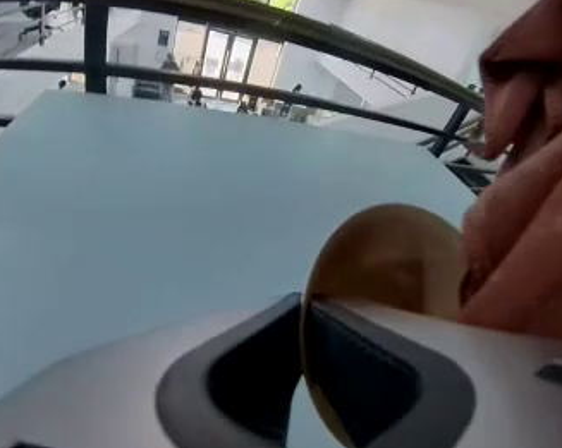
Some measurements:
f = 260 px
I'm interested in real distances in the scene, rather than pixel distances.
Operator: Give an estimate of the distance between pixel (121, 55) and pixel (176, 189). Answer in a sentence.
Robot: It's about 760.3 cm.
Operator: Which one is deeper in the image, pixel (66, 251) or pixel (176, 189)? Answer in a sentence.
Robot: The more distant is pixel (176, 189).
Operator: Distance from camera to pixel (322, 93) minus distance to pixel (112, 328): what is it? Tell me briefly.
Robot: 588.0 cm more distance.
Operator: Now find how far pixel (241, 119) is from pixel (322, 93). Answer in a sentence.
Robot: It's about 645.2 cm.
